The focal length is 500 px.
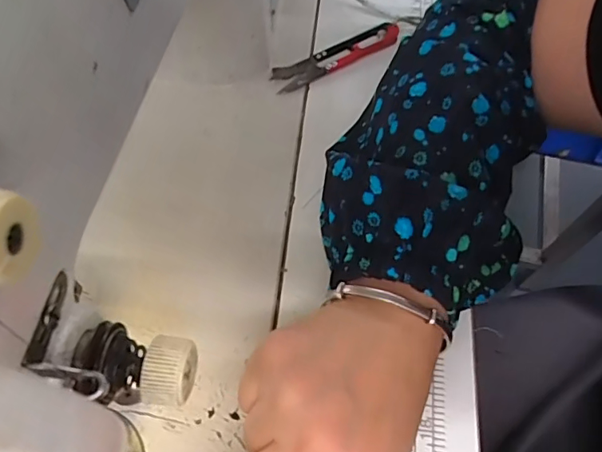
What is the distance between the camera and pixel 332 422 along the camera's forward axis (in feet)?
0.63

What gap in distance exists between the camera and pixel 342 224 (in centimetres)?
25.9

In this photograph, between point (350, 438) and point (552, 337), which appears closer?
point (350, 438)

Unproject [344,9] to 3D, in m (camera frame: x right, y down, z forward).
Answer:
(0.036, -0.176, 0.408)

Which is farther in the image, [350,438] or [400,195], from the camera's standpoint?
[400,195]

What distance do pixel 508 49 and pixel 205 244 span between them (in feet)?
0.69

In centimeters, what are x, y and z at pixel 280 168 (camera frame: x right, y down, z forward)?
(-1.4, -3.8, 33.6)

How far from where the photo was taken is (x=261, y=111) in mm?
353

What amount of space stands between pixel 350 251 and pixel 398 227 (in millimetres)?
27

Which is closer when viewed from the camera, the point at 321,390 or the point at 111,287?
the point at 321,390

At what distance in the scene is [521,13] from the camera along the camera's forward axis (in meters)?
0.28

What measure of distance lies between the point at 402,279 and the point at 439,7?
0.18m

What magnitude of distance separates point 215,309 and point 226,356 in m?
0.03

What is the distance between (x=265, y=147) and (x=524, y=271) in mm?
827

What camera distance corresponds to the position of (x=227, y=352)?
0.28 metres

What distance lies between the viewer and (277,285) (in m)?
0.30

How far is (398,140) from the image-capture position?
0.906ft

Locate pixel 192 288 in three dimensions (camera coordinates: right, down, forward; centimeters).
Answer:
(-6.3, 3.7, 29.2)

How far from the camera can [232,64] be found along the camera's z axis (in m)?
0.35

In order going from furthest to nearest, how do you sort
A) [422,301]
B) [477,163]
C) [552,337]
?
[552,337] > [477,163] > [422,301]

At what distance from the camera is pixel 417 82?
0.29 m

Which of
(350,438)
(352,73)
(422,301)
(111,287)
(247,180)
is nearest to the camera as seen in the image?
(350,438)

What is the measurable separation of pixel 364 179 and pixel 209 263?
110 millimetres
